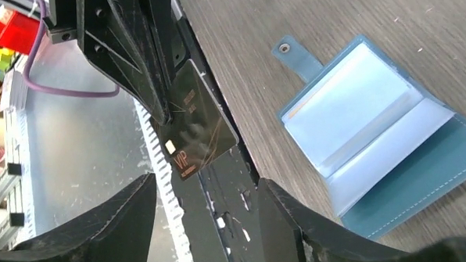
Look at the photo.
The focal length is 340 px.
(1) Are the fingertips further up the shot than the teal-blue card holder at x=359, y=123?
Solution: no
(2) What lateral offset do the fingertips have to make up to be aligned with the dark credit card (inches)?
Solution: left: 0.2
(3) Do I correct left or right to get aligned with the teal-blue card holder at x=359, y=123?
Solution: right
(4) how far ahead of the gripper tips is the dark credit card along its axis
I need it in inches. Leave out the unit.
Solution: 2.0
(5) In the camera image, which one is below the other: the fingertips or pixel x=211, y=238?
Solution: pixel x=211, y=238
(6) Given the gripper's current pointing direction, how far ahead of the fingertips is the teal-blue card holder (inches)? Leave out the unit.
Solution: 4.0
